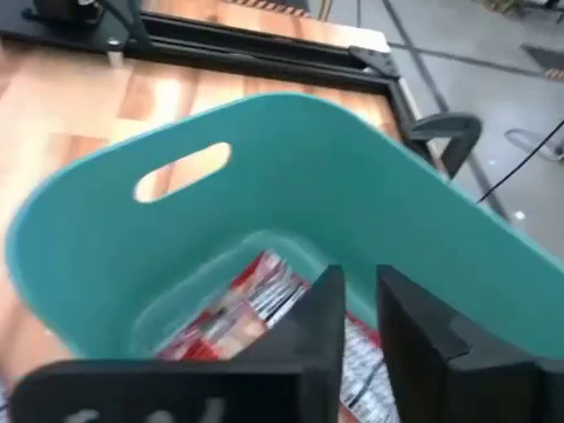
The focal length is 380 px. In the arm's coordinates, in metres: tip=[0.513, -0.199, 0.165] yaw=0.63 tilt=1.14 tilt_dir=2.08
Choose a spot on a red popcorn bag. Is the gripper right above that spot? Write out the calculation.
Red popcorn bag: pixel (252, 297)
Where the gripper would land: below the image
Gap right in the image ~ -0.026 m
Gap up in the image ~ 0.057 m
Image right, in the arm's axes = (cos(yaw), sin(yaw)) = (cos(0.63), sin(0.63)) = (0.808, 0.589)
Image up, in the arm's axes = (-sin(yaw), cos(yaw)) = (-0.589, 0.808)
Move = gap right * image right + gap up * image up = -0.026 * (0.808, 0.589) + 0.057 * (-0.589, 0.808) = (-0.055, 0.031) m
Target = tip + move = (0.513, -0.199) + (-0.055, 0.031) = (0.458, -0.168) m
Length of the move = sqrt((-0.055)**2 + 0.031**2) = 0.063 m
Lined up (within 0.02 m)? 0.063 >= 0.02, so no
